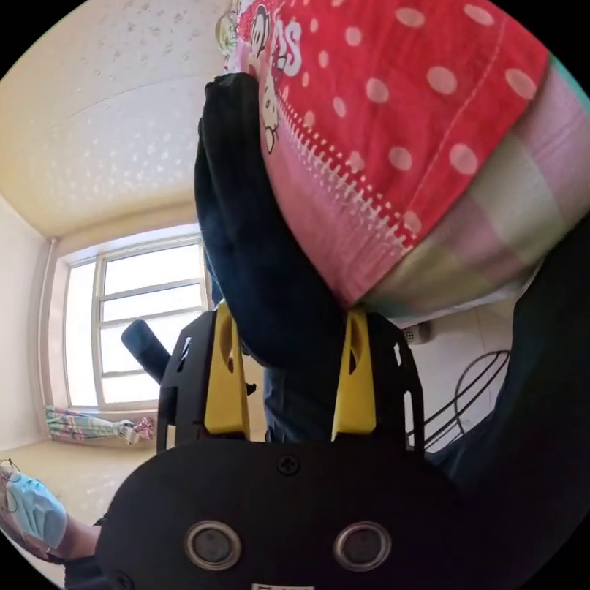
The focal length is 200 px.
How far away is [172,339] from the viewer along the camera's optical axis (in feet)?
5.72

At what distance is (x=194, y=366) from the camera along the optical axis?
73 millimetres

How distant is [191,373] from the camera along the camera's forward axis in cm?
7.0

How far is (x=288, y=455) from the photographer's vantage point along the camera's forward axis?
0.142 feet

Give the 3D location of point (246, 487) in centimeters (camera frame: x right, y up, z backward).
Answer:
(-1.2, -4.7, -3.6)

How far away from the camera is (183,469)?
3.7 centimetres

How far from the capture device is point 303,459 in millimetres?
43

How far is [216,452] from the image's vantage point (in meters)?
0.04

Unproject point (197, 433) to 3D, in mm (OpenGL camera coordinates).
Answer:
(-31, -44, -51)

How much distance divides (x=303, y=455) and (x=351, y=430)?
0.02m

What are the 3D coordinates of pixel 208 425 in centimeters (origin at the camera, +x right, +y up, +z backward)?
(-2.8, -4.2, -5.5)

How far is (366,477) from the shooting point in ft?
0.13

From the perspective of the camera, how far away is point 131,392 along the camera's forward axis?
4.875 ft
